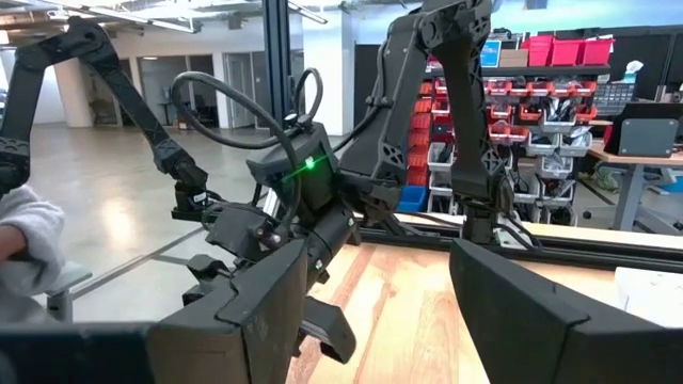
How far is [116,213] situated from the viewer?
300.7 centimetres

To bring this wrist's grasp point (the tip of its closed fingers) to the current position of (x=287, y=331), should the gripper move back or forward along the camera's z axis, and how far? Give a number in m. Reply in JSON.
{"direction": "back", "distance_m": 0.025}

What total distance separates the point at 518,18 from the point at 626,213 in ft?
9.695

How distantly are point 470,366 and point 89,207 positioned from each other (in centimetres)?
377.2

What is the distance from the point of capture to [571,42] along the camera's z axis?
70.81 inches

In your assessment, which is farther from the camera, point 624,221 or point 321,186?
point 624,221

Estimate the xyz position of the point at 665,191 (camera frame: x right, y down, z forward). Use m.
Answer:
(2.968, -0.015, 3.145)

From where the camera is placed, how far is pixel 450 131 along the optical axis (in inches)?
88.15

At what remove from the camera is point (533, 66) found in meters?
1.889

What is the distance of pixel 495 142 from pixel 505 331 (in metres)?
2.240

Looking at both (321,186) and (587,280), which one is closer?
(321,186)

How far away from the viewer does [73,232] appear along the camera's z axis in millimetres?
2647

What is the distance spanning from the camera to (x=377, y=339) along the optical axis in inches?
15.88

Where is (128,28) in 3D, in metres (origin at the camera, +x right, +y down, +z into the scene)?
(-3.041, -2.334, 4.829)

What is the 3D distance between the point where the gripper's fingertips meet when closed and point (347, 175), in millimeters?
242

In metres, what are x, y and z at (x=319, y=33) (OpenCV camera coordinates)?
(-0.346, -2.329, 5.013)

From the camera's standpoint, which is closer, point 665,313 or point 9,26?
point 665,313

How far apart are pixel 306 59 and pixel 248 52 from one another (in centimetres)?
85.0

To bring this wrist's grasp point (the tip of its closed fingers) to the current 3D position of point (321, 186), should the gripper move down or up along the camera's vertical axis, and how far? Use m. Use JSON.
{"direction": "up", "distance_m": 0.025}

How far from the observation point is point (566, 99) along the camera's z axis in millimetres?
1891

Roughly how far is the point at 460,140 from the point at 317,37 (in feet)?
16.548

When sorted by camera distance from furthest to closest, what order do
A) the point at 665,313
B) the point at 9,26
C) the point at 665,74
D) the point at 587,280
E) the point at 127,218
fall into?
the point at 9,26, the point at 665,74, the point at 127,218, the point at 587,280, the point at 665,313

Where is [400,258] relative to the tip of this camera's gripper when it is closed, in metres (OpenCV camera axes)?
(0.088, 0.094, 0.484)

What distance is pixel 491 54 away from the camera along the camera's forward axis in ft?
6.503

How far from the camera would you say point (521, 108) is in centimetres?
199.7

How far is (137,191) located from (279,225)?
398.0 centimetres

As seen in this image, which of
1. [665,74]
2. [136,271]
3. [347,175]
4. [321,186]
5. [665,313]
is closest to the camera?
[665,313]
